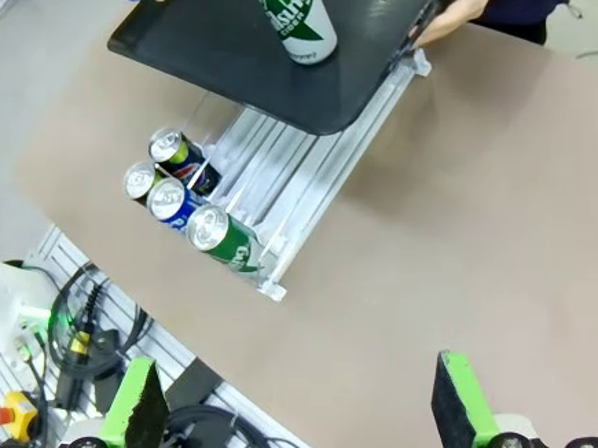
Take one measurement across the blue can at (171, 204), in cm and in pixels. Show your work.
True size: about 4.7 cm
Edges: (159, 221), (184, 188)
Apparent size = sqrt((184 - 159)^2 + (221 - 188)^2) = 41 px
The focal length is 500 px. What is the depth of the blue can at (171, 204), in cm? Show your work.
Distance = focal length * true size / apparent size = 500 * 4.7 / 41 = 57.3 cm
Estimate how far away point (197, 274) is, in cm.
67.3
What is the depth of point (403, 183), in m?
0.616
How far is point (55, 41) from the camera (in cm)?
272.4
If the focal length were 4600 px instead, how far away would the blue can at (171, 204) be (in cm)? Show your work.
Distance = focal length * true size / apparent size = 4600 * 4.7 / 41 = 527.3 cm
